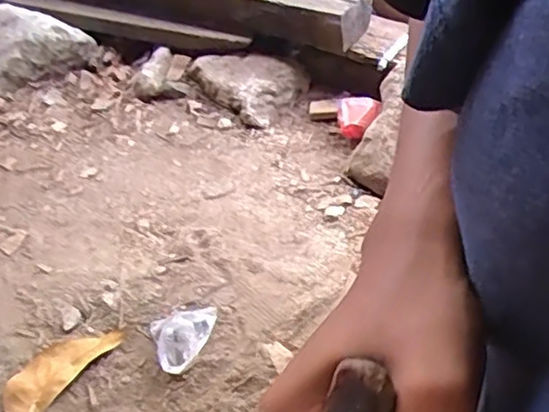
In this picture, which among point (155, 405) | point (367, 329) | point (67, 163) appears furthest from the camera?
point (67, 163)

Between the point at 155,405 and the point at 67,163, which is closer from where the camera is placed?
the point at 155,405

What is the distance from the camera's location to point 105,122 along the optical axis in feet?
2.572

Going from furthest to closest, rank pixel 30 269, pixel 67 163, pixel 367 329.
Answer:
pixel 67 163 → pixel 30 269 → pixel 367 329

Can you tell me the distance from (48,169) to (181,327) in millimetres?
308

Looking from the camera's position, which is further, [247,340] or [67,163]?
[67,163]

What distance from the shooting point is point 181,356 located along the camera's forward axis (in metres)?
0.528

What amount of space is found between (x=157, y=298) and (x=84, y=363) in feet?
0.266

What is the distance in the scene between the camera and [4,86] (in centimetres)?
81.2

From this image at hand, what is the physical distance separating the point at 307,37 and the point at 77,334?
17.59 inches

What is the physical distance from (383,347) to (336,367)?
17 mm

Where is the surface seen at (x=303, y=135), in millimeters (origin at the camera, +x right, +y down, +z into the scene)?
(32, -78, 726)

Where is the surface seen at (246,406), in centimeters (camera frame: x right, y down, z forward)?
(-2.1, 15.2, 49.3)

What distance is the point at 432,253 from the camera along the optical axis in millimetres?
232

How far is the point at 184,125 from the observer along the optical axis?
744 millimetres

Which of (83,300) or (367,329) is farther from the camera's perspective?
(83,300)

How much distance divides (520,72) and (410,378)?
9.5cm

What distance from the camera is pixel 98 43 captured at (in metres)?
0.850

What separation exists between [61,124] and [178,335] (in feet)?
1.220

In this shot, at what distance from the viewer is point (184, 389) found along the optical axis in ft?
1.678

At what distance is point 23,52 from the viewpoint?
816 mm

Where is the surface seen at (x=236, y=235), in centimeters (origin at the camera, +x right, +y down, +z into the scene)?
(-3.6, 2.8, 61.8)

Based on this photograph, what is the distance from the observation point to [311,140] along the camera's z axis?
720mm
